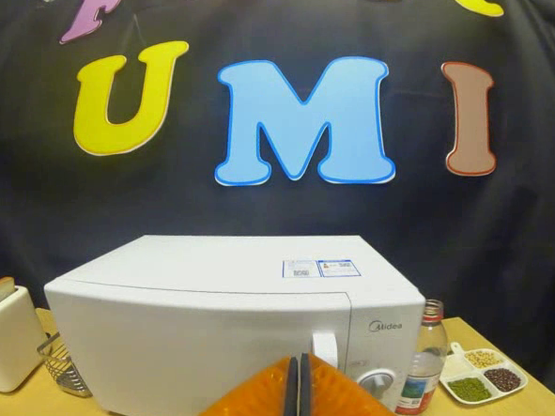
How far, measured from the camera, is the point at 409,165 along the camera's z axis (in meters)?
0.562

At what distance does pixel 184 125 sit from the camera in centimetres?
60.3

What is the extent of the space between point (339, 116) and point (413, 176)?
0.197 metres

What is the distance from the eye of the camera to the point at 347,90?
0.558 metres

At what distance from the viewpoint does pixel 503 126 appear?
1.741 ft

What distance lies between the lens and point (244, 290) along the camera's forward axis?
0.860ft

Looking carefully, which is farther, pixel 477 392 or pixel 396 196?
pixel 396 196

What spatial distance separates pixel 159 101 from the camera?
0.605 m

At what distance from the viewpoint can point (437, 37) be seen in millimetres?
530

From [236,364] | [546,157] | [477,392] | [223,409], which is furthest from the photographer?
[546,157]

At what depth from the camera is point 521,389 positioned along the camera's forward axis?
285 mm

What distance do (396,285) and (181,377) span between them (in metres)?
0.235

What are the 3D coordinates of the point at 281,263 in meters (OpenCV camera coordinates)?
(0.004, 0.073, 0.347)

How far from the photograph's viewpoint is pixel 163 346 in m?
0.241

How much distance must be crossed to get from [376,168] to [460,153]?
195mm

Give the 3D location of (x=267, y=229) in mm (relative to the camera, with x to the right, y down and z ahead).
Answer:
(-21, 48, 600)

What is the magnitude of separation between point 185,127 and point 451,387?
730 mm

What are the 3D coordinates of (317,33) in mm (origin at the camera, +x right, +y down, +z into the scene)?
(75, -437, 561)

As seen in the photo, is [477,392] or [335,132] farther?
[335,132]

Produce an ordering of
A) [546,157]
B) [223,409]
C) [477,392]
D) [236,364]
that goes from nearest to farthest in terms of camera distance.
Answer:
[223,409] → [236,364] → [477,392] → [546,157]

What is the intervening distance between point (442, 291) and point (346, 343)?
458 millimetres

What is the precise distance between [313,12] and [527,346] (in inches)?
41.62
